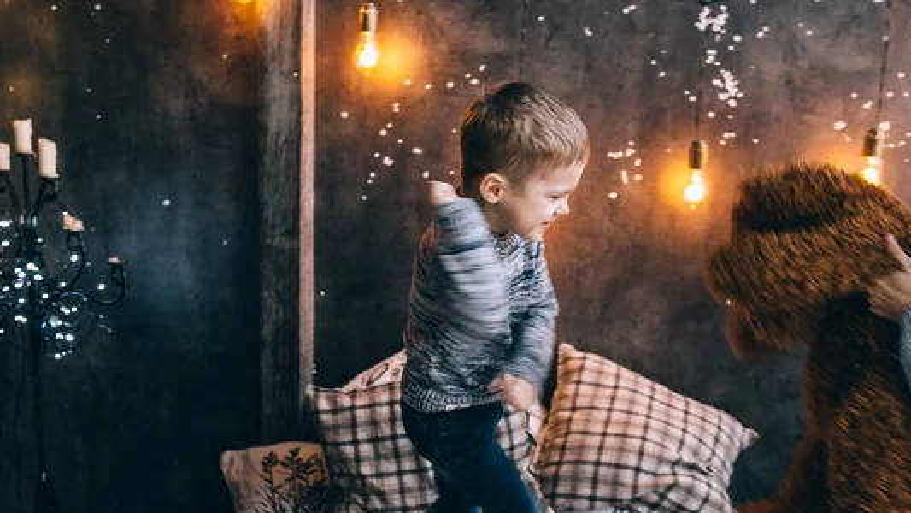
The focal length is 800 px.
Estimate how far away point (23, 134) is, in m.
2.277
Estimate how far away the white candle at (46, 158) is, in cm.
224.6
